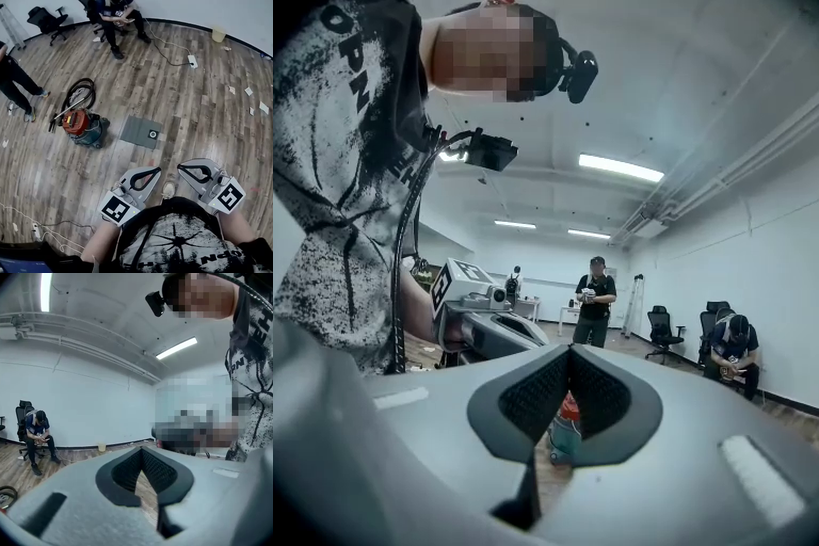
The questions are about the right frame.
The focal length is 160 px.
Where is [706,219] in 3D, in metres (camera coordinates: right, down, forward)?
(2.934, -0.975, 1.961)

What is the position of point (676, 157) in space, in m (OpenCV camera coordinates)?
(2.317, -2.150, 1.893)

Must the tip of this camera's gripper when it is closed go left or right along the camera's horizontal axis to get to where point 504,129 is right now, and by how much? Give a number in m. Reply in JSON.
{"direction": "left", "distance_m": 0.846}

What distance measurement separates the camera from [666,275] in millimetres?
3244

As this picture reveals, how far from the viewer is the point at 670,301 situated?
9.601 ft

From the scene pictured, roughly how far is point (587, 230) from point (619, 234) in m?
1.173

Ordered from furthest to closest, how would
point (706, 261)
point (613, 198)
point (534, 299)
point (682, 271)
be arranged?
1. point (534, 299)
2. point (613, 198)
3. point (682, 271)
4. point (706, 261)

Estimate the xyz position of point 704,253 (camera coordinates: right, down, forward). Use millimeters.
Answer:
(2850, -336, 2030)

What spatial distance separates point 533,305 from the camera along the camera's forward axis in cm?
541.9

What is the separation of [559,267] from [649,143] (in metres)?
4.647

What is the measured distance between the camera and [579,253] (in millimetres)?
5864

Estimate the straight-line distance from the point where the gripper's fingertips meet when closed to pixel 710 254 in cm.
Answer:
334.2

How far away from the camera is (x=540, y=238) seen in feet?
19.577

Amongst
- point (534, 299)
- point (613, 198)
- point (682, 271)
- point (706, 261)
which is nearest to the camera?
point (706, 261)

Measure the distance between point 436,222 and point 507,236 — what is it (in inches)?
107.77

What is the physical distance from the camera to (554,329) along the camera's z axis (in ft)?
15.948

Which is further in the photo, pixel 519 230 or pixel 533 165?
pixel 519 230

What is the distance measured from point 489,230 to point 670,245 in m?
6.140

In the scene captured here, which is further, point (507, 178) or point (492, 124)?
point (507, 178)

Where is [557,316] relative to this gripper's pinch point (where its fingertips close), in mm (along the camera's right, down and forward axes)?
(376, 1588, 5676)

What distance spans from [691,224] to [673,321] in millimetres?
2167

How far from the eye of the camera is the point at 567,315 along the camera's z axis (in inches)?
228.17

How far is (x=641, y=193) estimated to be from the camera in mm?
2967

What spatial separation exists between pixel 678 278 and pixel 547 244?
14.545 feet

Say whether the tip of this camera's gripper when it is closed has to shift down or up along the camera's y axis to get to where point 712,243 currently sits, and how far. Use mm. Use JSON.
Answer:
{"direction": "up", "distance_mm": 535}

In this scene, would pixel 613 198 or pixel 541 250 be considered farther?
pixel 541 250

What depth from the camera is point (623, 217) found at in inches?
163.78
